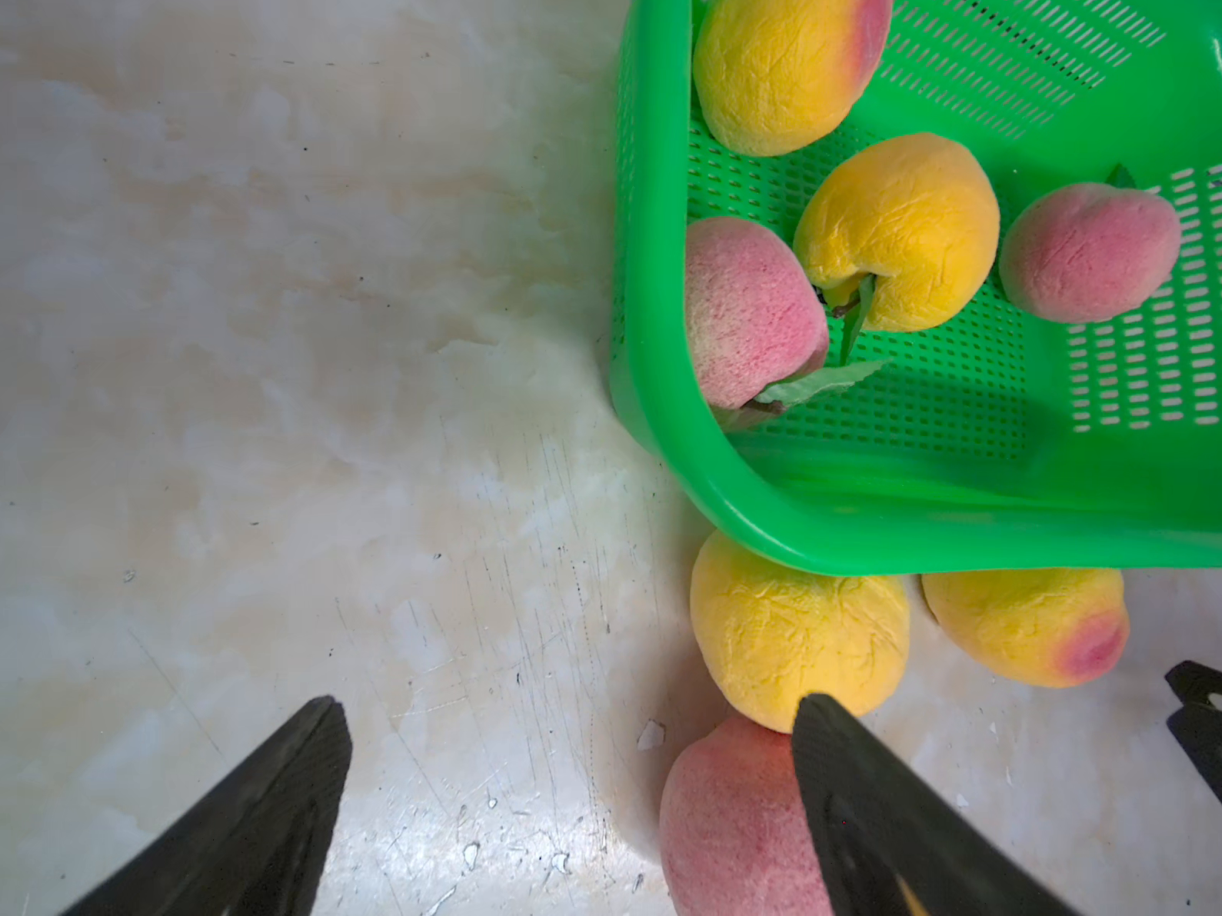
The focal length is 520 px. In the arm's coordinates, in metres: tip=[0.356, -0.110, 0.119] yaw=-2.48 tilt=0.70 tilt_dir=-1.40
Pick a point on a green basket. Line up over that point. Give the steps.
Green basket: at (1037, 443)
Spot straight below the gripper: (462, 620)
Error right in the image ≈ 0.349 m
Error up in the image ≈ 0.074 m
Image right, in the arm's axes = (cos(yaw), sin(yaw)) = (cos(-2.48), sin(-2.48)) = (-0.789, -0.614)
Image up, in the arm's axes = (-sin(yaw), cos(yaw)) = (0.614, -0.789)
Move = error right × image right + error up × image up = 0.349 × (-0.789, -0.614) + 0.074 × (0.614, -0.789) = (-0.230, -0.273) m
New position = tip + move = (0.356, -0.110) + (-0.230, -0.273) = (0.126, -0.383) m
Length of the move = √((-0.230)² + (-0.273)²) = 0.357 m
Already lined up (within 0.02 m)? 0.357 ≥ 0.02, so no
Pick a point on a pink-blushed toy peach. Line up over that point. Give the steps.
Pink-blushed toy peach: at (1089, 254)
Spot straight below the gripper: (462, 620)
Error right in the image ≈ 0.307 m
Error up in the image ≈ 0.159 m
Image right, in the arm's axes = (cos(yaw), sin(yaw)) = (cos(-2.48), sin(-2.48)) = (-0.789, -0.614)
Image up, in the arm's axes = (-sin(yaw), cos(yaw)) = (0.614, -0.789)
Move = error right × image right + error up × image up = 0.307 × (-0.789, -0.614) + 0.159 × (0.614, -0.789) = (-0.145, -0.314) m
New position = tip + move = (0.356, -0.110) + (-0.145, -0.314) = (0.211, -0.424) m
Length of the move = √((-0.145)² + (-0.314)²) = 0.346 m
Already lined up (within 0.02 m)? 0.346 ≥ 0.02, so no
